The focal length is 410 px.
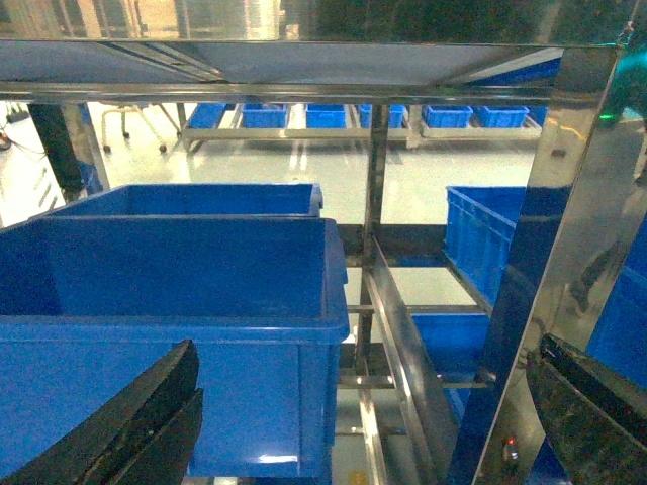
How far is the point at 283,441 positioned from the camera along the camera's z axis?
1.206 feet

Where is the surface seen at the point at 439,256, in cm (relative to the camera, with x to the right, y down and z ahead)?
(26.0, 0.9, 100.2)

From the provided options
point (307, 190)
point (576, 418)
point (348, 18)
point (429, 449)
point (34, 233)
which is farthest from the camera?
point (307, 190)

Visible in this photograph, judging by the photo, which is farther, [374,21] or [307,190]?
[307,190]

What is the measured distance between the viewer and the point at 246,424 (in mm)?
363

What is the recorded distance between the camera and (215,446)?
1.236ft

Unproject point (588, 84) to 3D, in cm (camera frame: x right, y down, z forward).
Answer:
(10.0, -6.6, 15.9)

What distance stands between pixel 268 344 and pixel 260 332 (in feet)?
0.037

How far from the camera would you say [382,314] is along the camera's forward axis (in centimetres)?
73.8

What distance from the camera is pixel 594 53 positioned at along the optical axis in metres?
0.153

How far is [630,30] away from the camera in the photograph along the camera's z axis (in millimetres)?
139

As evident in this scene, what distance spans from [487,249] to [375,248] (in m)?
0.262

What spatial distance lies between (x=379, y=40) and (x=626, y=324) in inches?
16.06

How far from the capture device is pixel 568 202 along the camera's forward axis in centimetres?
18.5

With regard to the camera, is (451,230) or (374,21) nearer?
(374,21)

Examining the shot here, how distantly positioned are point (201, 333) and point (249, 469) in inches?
6.94

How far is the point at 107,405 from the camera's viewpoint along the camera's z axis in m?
0.080

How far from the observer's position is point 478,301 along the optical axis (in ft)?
2.622

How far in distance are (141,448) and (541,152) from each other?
191mm

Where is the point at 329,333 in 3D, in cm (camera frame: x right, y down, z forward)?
(-0.3, 6.2, 31.0)

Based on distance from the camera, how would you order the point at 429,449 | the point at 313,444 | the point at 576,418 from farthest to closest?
the point at 429,449, the point at 313,444, the point at 576,418

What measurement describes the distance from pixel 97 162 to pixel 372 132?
2.119 feet

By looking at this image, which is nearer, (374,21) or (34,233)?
(374,21)
